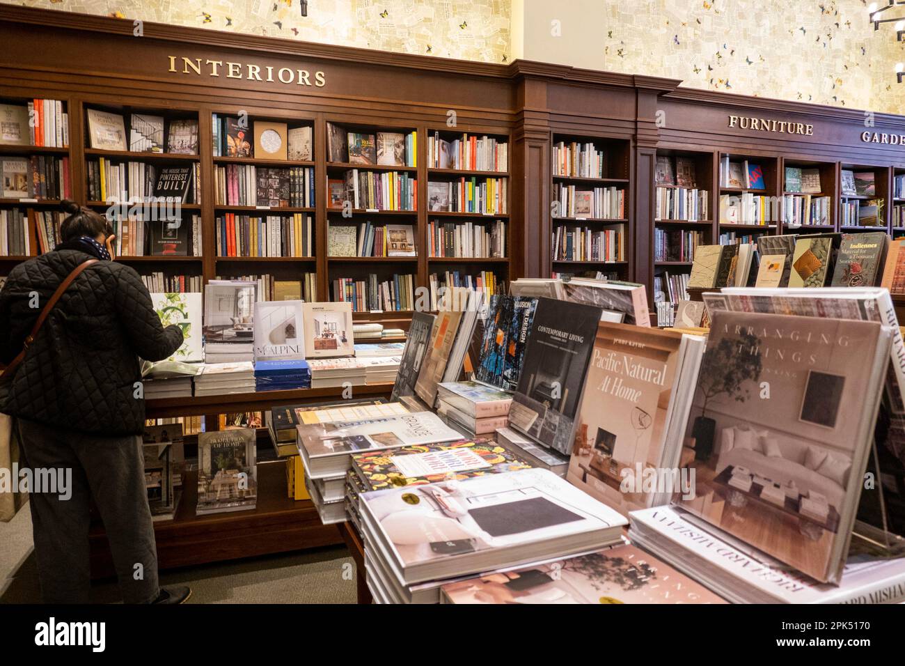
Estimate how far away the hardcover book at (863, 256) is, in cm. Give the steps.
Edge pixels: (835, 259), (885, 259)
Real size ~ 15.7 cm
Size in the image = 885 - 835 = 50 px
Focal length ~ 560 px
Depth = focal length * real size / size in the image = 560 * 15.7 / 50 = 175.8 cm
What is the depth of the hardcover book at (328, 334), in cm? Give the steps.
Edge pixels: (328, 302), (328, 358)
Real size ~ 25.8 cm
Size in the image = 358 - 302 = 56 px
Depth = focal length * real size / size in the image = 560 * 25.8 / 56 = 258.0 cm
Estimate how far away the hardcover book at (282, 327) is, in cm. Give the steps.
Edge pixels: (279, 300), (279, 360)
Real size ~ 26.6 cm
Size in the image = 360 - 300 = 60 px
Depth = focal length * real size / size in the image = 560 * 26.6 / 60 = 248.3 cm
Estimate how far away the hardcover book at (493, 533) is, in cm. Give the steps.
Edge pixels: (386, 550), (622, 514)
Real size ~ 32.7 cm
Size in the image = sqrt((622 - 386)**2 + (550 - 514)**2) = 239 px
Depth = focal length * real size / size in the image = 560 * 32.7 / 239 = 76.6 cm
